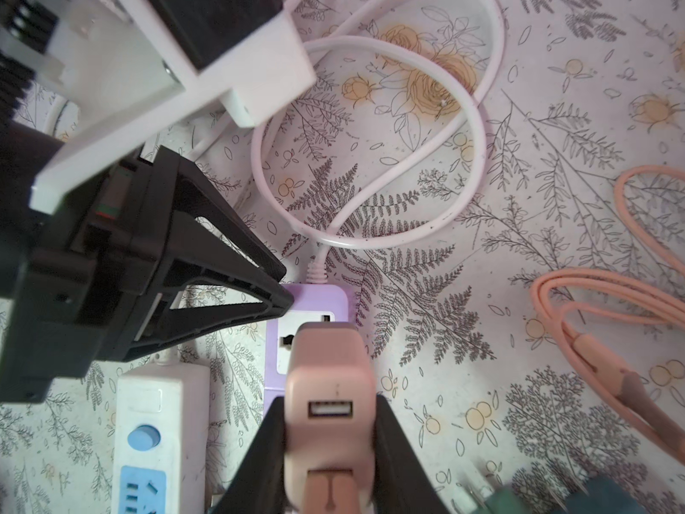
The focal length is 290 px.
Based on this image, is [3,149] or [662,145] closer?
[3,149]

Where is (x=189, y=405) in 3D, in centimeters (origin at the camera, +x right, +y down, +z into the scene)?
(-9.8, 8.9, 18.1)

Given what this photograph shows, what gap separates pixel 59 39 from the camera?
0.072 m

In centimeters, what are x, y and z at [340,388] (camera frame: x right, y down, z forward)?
(-0.1, 3.3, 7.9)

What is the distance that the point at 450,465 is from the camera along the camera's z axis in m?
0.175

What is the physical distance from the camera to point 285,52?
0.081 meters

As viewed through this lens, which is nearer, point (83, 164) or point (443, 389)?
point (83, 164)

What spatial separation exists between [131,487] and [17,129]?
197mm

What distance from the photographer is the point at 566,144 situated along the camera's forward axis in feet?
0.583

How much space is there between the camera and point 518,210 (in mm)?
179

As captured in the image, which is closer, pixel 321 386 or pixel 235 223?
pixel 321 386

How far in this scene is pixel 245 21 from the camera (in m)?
0.073

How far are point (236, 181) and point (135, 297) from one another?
0.437 feet

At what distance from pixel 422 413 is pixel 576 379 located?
86mm

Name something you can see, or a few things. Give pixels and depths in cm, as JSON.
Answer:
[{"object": "pink plug", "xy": [331, 390], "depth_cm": 7.9}]

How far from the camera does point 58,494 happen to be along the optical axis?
0.218 meters

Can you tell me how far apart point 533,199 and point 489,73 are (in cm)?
7.8

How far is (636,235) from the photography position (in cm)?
16.9
